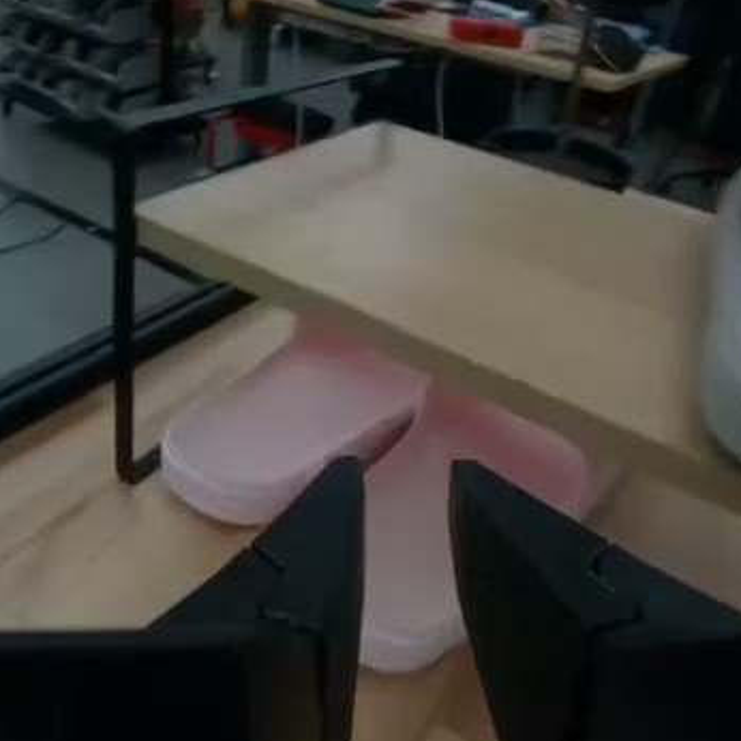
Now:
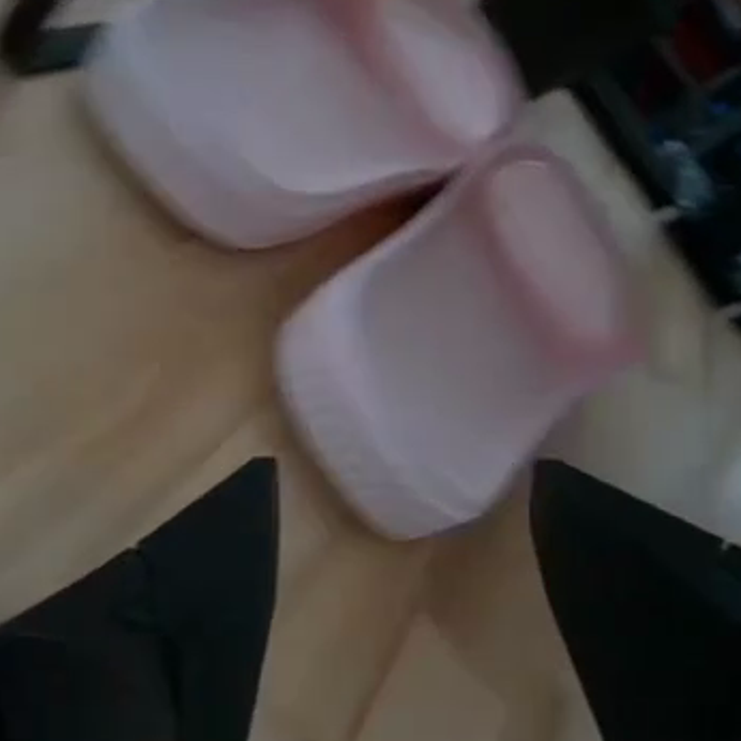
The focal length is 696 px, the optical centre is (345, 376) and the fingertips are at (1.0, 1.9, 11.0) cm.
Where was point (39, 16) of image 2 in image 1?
[129, 456]
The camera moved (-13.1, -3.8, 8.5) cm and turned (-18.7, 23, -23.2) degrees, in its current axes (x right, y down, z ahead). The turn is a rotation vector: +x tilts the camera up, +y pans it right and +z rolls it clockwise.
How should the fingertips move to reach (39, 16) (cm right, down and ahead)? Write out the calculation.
Same point in image 1: (129, 456)
Lens distortion: small
Without the rotation = (129, 456) rotated by (18.7, -23, 23.2) degrees = (-223, 29)
Disparity in x = -223 − 39 = -262 px
Pixels from centre = -223 − 345 = -568 px
Depth = (focal length × move right − pixels from centre × move ahead) / disparity = (696 × (-13.1) − (-568) × 8.5) / (-262) = (-9117.6 − (-4828)) / (-262) = -4289.6 / (-262) = 16.4 cm
Right of the camera = (x − centre x) × depth / focal length = (39 − 345) × 16.4 / 696 = -7.2 cm
Down from the camera = (y − centre y) × depth / focal length = (16 − 376) × 16.4 / 696 = -8.5 cm
From the fingertips = (right, down, depth) − fingertips = (-7.2, -8.5, 16.4) − (1.0, 1.9, 11.0) = (-8.2, -10.4, 5.4) cm
Would the fingertips close on that exact spot? no
